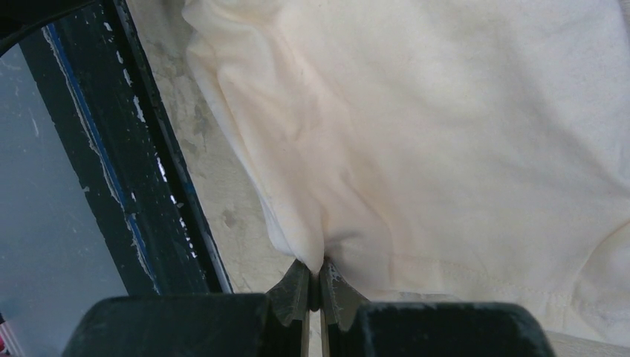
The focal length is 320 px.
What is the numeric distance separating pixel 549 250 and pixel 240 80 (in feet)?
0.533

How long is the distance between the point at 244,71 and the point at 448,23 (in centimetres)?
9.5

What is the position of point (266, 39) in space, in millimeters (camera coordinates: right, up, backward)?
(-26, 69, -155)

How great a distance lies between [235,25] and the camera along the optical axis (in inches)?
6.11

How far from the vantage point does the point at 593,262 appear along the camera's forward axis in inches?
5.21

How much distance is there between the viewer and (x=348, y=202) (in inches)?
6.56

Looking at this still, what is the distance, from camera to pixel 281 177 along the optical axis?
0.155m

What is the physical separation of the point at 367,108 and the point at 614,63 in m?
0.090

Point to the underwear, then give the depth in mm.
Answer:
(460, 149), 141 mm

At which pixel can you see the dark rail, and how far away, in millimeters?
(111, 163), 260 millimeters

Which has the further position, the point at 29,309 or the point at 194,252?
the point at 29,309

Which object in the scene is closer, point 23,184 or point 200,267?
point 200,267

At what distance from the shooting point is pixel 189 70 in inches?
7.97

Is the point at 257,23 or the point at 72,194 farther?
the point at 72,194

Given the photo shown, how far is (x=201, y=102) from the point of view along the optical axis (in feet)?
0.676

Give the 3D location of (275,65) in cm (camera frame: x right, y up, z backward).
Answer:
(-2.2, 5.7, -15.7)

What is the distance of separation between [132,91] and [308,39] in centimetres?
14.9

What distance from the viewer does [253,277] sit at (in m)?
0.236

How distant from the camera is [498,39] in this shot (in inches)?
4.74
